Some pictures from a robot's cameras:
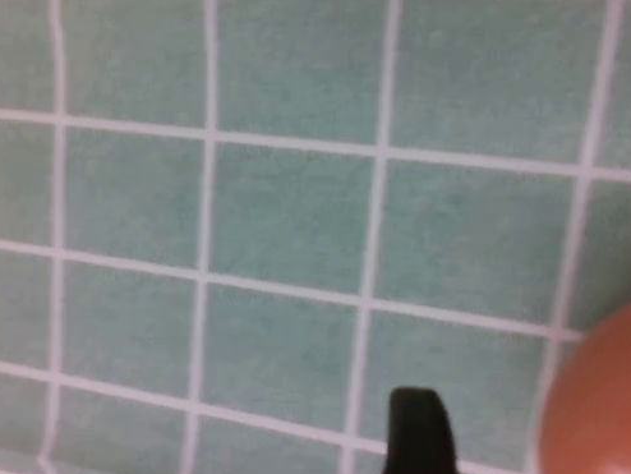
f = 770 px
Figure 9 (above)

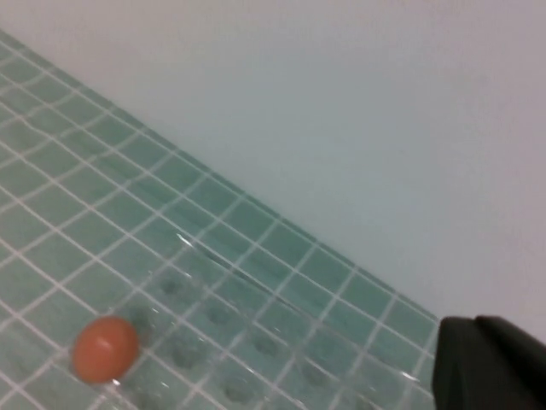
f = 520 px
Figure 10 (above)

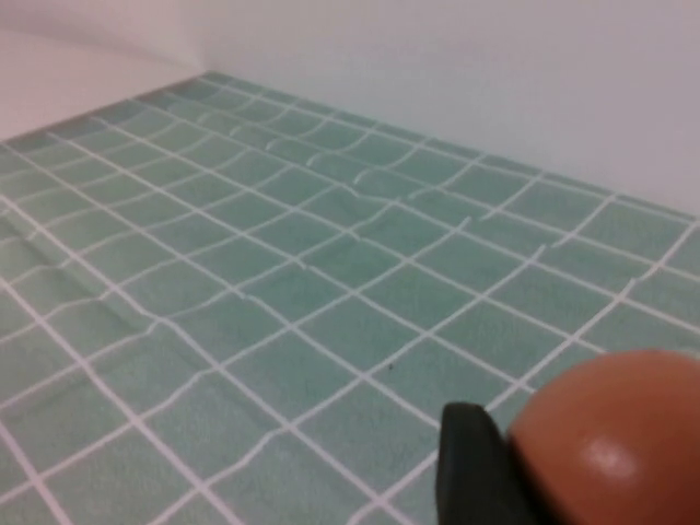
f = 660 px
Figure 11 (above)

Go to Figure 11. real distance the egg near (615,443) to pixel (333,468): 15.4 centimeters.
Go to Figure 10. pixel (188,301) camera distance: 44.0 centimeters.
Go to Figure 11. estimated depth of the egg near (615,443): 9.3 centimeters.
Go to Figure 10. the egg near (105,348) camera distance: 37.0 centimeters.
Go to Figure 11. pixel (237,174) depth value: 44.5 centimeters.
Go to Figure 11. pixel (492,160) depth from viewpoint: 43.3 centimeters.
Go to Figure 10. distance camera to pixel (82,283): 42.6 centimeters.
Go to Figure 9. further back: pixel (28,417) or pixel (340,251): Pixel (28,417).
